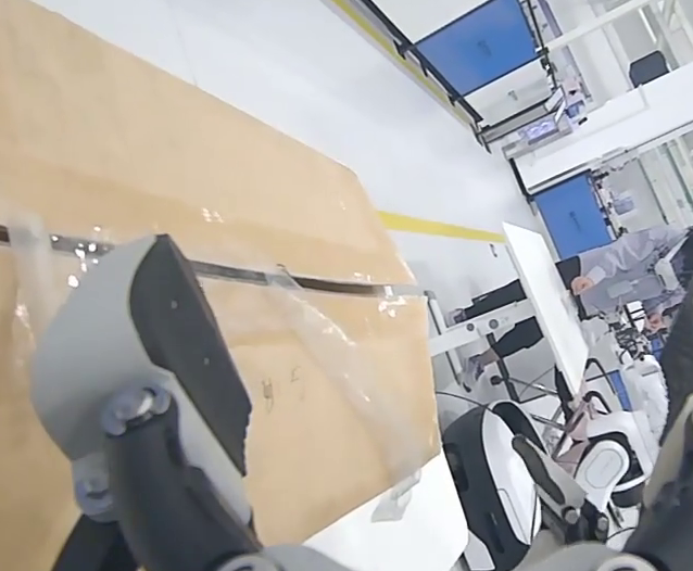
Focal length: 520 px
**how far away is the box at pixel (x=60, y=199) from the camera in this shot**
19.7 cm

**Between the tape at pixel (x=374, y=394) and the box at pixel (x=60, y=199), what's the distance?**
20.4 cm

**Less than 20 cm from the camera: is that where the tape at pixel (x=374, y=394) is? Return a boolean.**
false

**How far away from the viewer does point (x=463, y=535) sit?**
72.3 cm

**Estimate the distance from the camera to point (x=273, y=396).**
25.9 cm

**Going by depth from the camera, is point (x=387, y=314) the nearer one relative to point (x=234, y=65)? Return a boolean.**
true

**Guess how far point (x=268, y=414) is from the lens.**
25.3 cm

**Can you see whether point (x=367, y=42) or point (x=332, y=231) is farther from the camera?**
point (x=367, y=42)

